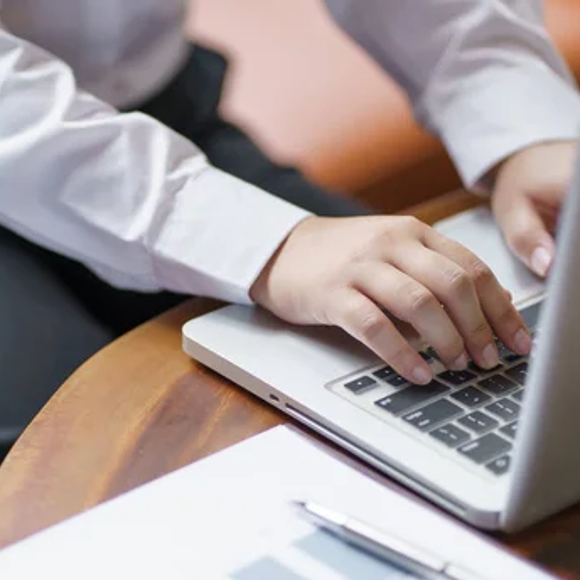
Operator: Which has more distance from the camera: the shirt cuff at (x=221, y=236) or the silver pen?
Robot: the shirt cuff
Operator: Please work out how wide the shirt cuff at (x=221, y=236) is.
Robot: roughly 8.7 centimeters
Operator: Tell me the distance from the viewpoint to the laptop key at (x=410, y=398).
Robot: roughly 107.1 centimeters
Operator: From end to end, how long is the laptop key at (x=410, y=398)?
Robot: roughly 3.7 centimeters
